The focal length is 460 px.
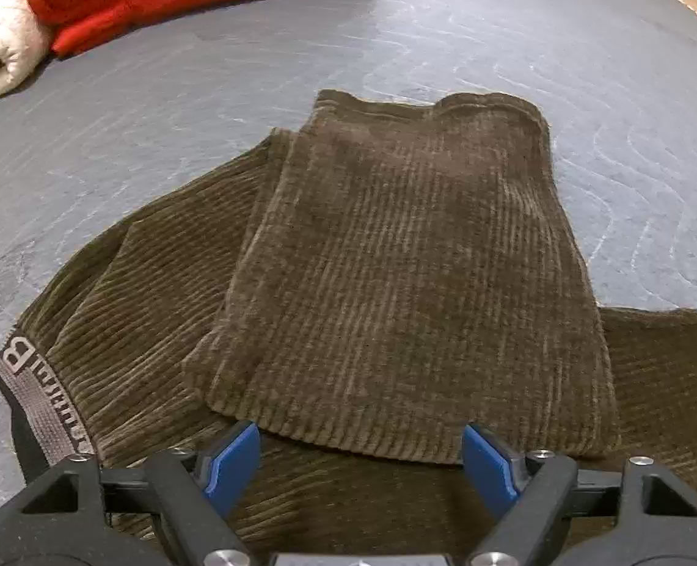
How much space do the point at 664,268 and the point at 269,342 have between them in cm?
32.6

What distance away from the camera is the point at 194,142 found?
1.455 ft

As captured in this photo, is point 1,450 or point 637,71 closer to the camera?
point 1,450

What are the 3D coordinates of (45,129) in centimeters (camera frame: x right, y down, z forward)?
(-42.9, -22.7, 51.8)

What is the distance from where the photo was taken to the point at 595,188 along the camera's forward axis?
1.242 feet

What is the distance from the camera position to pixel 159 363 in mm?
279

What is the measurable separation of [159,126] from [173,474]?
47.7 centimetres

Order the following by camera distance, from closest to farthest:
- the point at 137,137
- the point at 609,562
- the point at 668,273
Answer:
1. the point at 609,562
2. the point at 668,273
3. the point at 137,137

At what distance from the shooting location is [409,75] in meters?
0.491

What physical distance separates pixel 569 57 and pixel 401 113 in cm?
29.8

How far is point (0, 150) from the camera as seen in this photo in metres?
0.517

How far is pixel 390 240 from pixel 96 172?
0.343 meters

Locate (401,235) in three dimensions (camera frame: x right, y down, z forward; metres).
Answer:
(0.036, -0.032, 0.310)

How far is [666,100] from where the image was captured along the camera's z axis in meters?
0.459

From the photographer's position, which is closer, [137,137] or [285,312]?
[285,312]

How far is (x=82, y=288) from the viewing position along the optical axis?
0.311 m

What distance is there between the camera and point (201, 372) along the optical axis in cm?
23.4

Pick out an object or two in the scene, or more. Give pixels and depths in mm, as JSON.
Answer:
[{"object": "grey quilted mattress", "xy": [499, 35], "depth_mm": 546}]
